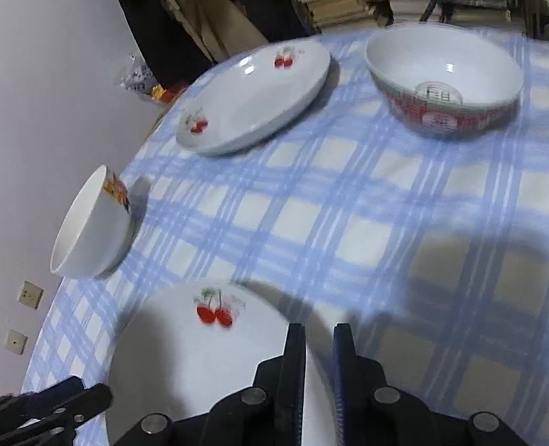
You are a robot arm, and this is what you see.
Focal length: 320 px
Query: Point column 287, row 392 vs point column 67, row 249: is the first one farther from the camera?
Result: No
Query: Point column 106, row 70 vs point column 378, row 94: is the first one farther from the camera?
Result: Yes
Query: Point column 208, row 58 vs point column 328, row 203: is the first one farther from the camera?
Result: Yes
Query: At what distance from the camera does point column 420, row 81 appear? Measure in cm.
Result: About 23.0 cm
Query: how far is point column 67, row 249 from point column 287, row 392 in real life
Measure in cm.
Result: About 38.3 cm
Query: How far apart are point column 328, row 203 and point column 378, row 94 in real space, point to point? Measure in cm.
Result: About 11.5 cm
